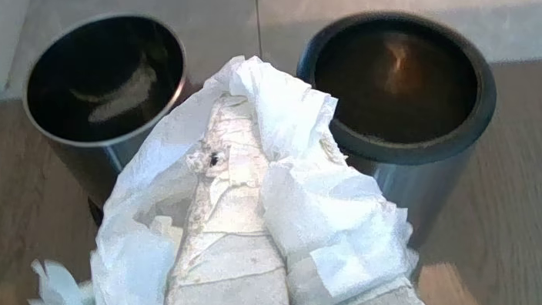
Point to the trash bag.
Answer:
[300, 187]

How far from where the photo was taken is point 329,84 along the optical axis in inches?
23.29

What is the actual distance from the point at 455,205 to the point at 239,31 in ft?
1.667

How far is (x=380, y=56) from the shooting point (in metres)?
0.612

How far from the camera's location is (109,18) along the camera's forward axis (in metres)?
0.606

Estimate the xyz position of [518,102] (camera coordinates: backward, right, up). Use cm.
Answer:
(-89.3, 42.2, 8.7)

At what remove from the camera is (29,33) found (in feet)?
3.282

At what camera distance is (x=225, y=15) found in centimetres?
101.3

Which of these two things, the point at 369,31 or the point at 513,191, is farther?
the point at 513,191

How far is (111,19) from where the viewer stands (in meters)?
0.608

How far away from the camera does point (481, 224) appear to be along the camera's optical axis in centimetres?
78.3

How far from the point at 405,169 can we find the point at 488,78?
0.143 meters

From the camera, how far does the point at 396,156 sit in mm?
487

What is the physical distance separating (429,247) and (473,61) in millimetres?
317

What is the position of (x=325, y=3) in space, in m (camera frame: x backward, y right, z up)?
(-1.021, 0.108, 0.305)

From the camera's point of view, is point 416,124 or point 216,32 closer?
point 416,124

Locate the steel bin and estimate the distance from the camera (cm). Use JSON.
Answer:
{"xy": [396, 79], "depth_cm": 62.1}

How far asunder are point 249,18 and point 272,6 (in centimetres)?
5.7
